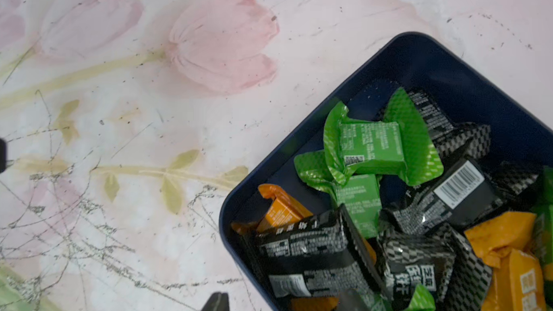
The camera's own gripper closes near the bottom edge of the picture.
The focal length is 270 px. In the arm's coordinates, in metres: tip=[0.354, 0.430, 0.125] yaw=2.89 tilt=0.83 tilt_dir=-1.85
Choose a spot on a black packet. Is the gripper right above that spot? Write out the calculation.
Black packet: pixel (312, 254)
Going straight down, the gripper lands at: (277, 288)
Gap right in the picture: about 0.019 m
Gap up in the picture: about 0.017 m
Picture right, in the arm's axes = (cos(yaw), sin(yaw)) = (cos(2.89), sin(2.89)) = (-0.969, 0.249)
Picture up, in the arm's axes = (-sin(yaw), cos(yaw)) = (-0.249, -0.969)
Move = gap right * picture right + gap up * picture up = 0.019 * (-0.969, 0.249) + 0.017 * (-0.249, -0.969) = (-0.023, -0.012) m
Goal = tip + move = (0.354, 0.430) + (-0.023, -0.012) = (0.331, 0.418) m
Length of the move = sqrt((-0.023)^2 + (-0.012)^2) = 0.026 m
Lined up (within 0.02 m)? 0.026 >= 0.02, so no
